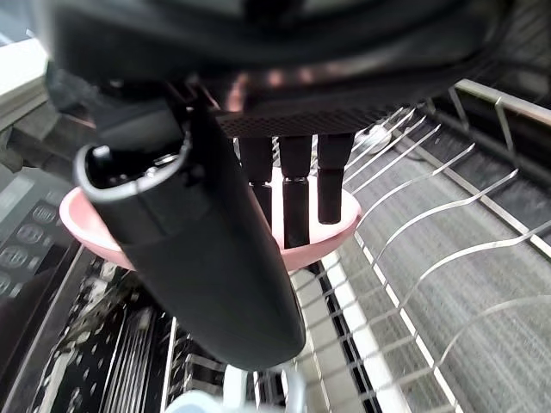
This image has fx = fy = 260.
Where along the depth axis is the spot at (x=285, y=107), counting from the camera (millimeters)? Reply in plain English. Looking through the camera, the spot at (x=285, y=107) is about 57 millimeters away.
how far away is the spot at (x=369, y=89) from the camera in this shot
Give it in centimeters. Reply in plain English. In camera coordinates, the spot at (x=369, y=89) has a depth of 5.3 centimeters.
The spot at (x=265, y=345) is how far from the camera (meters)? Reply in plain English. The spot at (x=265, y=345) appears at a camera distance of 0.075 meters.
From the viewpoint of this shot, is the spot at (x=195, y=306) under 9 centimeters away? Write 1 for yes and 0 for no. 1
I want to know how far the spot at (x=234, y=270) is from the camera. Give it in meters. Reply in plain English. The distance between the lens and the spot at (x=234, y=270) is 0.060 meters.
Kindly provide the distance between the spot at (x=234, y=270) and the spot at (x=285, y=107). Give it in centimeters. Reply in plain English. The actual distance between the spot at (x=234, y=270) and the spot at (x=285, y=107) is close to 3.8 centimeters.
